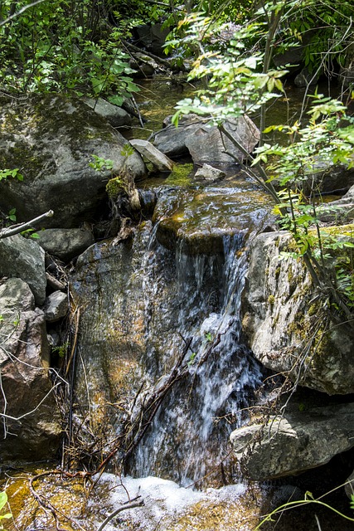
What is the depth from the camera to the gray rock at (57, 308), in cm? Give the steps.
Edge pixels: (55, 291), (55, 321)
Physical span across the line of sight ≈ 30.4 cm
Span in pixels = 321 - 291 = 30 px
Focal length ≈ 510 px
Depth = focal length × physical span / span in pixels = 510 × 30.4 / 30 = 516.8 cm
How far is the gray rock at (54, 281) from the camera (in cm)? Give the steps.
Edge pixels: (45, 275), (66, 289)
Physical span across the line of sight ≈ 25.6 cm
Span in pixels = √((66 - 45)² + (289 - 275)²) = 25 px
Depth = focal length × physical span / span in pixels = 510 × 25.6 / 25 = 522.2 cm
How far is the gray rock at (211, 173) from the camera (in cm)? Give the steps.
Edge pixels: (195, 171), (225, 175)
Physical span across the line of sight ≈ 36.3 cm
Span in pixels = √((225 - 195)² + (175 - 171)²) = 30 px
Depth = focal length × physical span / span in pixels = 510 × 36.3 / 30 = 617.1 cm
